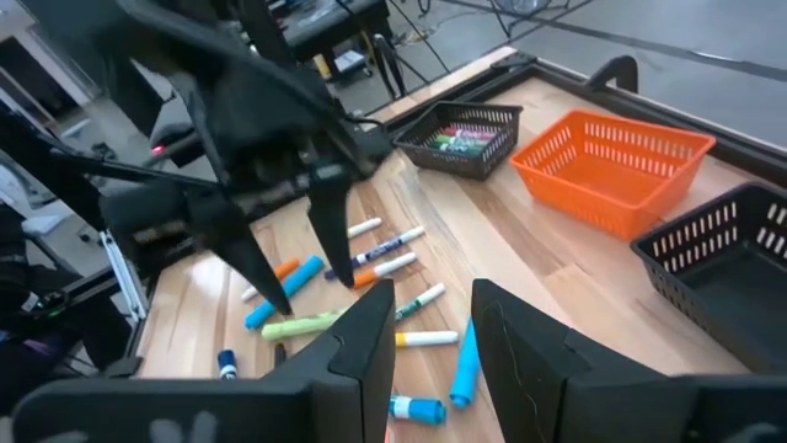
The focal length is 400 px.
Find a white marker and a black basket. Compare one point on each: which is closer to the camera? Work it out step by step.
White marker: at (438, 337), depth ≈ 36.9 cm
Black basket: at (465, 116), depth ≈ 59.6 cm
Comparison: 36.9 < 59.6
Closer to the camera: white marker
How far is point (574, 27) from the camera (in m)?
2.808
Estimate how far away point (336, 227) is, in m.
0.270
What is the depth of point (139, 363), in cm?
51.6
